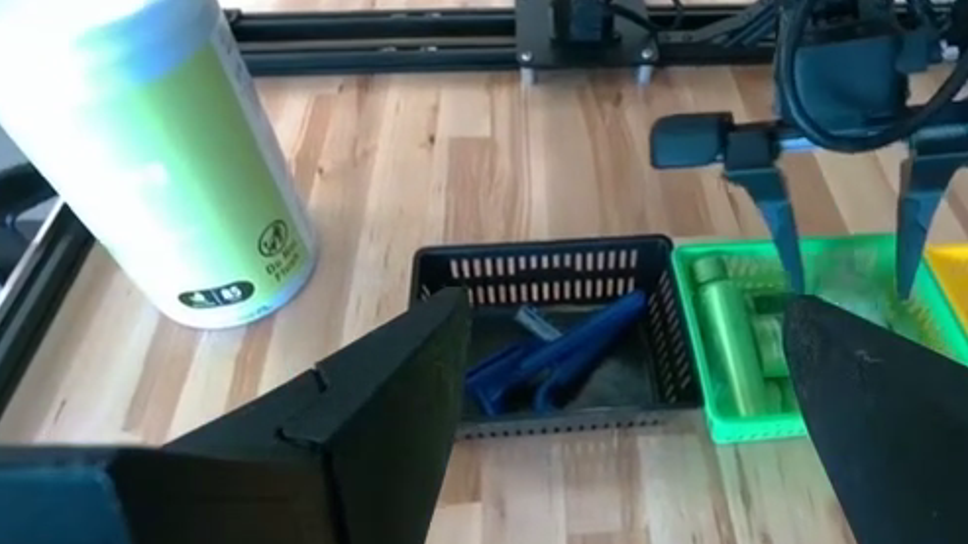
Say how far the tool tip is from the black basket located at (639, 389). 289 mm
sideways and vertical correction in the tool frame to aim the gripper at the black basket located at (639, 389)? Right 27 mm, then down 172 mm
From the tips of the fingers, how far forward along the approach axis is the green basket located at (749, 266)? 265 mm
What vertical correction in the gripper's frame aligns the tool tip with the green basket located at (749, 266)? Down 105 mm
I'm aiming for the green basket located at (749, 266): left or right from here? Right
